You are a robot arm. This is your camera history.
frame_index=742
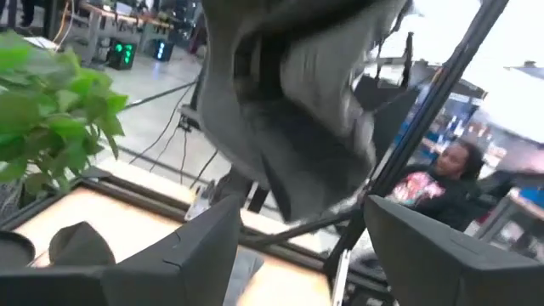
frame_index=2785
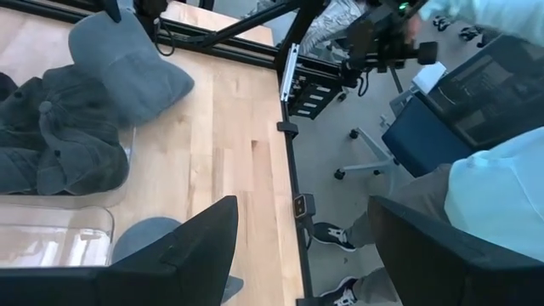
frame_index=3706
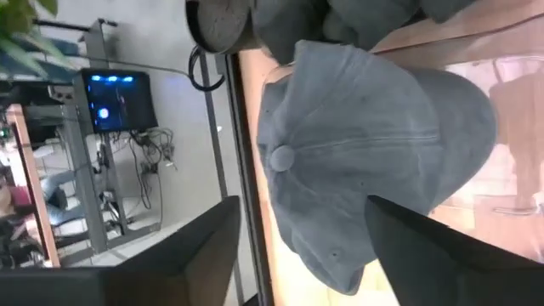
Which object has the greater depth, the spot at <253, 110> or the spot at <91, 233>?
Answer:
the spot at <91, 233>
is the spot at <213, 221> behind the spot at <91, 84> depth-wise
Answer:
no
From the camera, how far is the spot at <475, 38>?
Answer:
25.5cm
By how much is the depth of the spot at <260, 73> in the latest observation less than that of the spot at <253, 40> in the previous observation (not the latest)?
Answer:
37.5cm
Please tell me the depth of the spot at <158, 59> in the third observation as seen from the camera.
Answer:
200.1cm
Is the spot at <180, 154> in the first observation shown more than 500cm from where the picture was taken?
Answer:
no
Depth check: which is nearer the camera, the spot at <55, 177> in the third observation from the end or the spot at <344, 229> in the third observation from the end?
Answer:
the spot at <55, 177> in the third observation from the end
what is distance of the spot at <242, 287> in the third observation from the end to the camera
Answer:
57.3cm
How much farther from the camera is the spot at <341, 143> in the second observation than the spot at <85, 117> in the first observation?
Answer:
170.1cm
